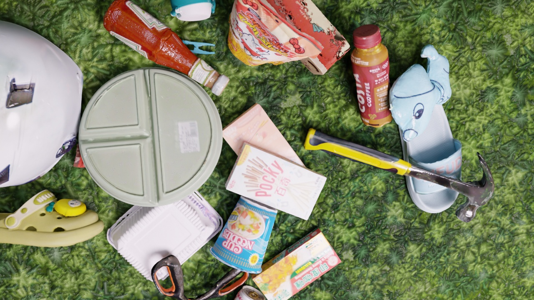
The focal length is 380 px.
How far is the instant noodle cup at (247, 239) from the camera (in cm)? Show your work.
Edges: (257, 203), (232, 267)
True size ≈ 12.0 cm
Apparent size = √((257 − 232)² + (267 − 203)²) = 69 px
Depth = focal length × true size ÷ apparent size = 380 × 12.0 ÷ 69 = 66.1 cm
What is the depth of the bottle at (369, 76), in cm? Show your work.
Edges: (365, 24), (378, 127)
True size ≈ 17.0 cm
Apparent size = √((378 − 365)² + (127 − 24)²) = 104 px
Depth = focal length × true size ÷ apparent size = 380 × 17.0 ÷ 104 = 62.1 cm
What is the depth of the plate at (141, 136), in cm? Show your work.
Edges: (78, 136), (222, 136)
True size ≈ 23.0 cm
Apparent size = 222 − 78 = 144 px
Depth = focal length × true size ÷ apparent size = 380 × 23.0 ÷ 144 = 60.7 cm
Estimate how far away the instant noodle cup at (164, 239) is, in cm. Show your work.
Edges: (128, 262), (202, 195)
True size ≈ 17.1 cm
Apparent size = √((202 − 128)² + (262 − 195)²) = 100 px
Depth = focal length × true size ÷ apparent size = 380 × 17.1 ÷ 100 = 65.0 cm
